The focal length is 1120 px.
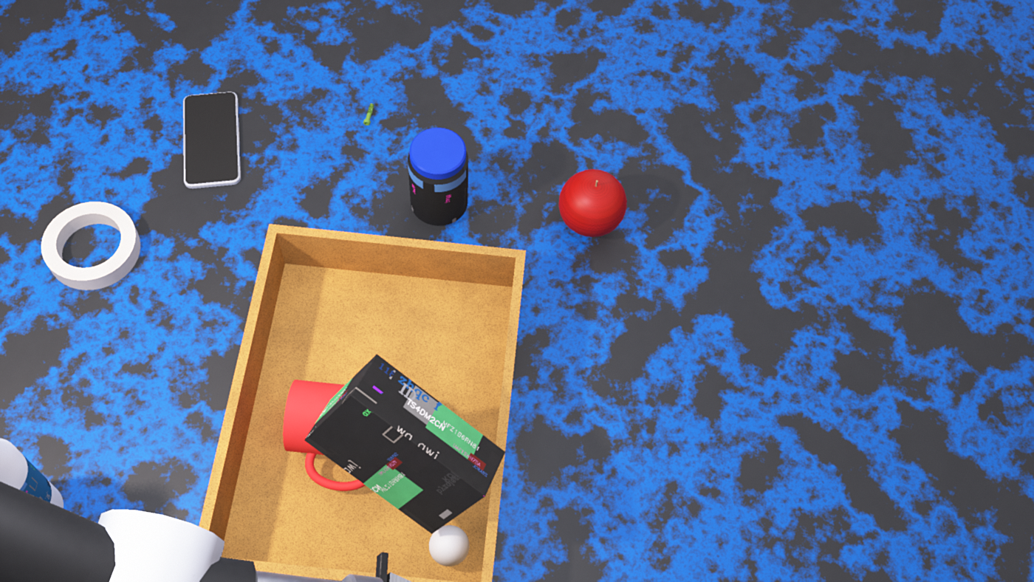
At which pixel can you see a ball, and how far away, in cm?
(449, 546), 116.8 cm

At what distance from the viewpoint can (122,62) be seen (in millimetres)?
1502

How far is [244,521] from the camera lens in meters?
1.213

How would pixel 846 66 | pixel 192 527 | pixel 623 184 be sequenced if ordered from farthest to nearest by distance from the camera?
pixel 846 66
pixel 623 184
pixel 192 527

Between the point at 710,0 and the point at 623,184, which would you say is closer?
the point at 623,184

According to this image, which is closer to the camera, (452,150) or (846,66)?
(452,150)

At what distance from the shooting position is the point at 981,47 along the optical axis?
62.40 inches

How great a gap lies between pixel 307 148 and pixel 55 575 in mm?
813

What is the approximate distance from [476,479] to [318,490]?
0.735 ft

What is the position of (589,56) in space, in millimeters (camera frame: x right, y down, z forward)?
(100, -322, 1544)

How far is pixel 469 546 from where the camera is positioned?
46.76 inches

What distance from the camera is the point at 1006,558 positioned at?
123.6 centimetres

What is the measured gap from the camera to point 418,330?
4.367 ft

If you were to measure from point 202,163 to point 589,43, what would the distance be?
0.546 meters

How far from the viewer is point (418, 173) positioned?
131.9cm

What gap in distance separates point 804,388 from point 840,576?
0.220 metres

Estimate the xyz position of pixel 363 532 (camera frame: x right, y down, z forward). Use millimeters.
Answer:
(-166, 260, 1213)

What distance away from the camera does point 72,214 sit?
4.461ft

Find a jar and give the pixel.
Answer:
(438, 176)
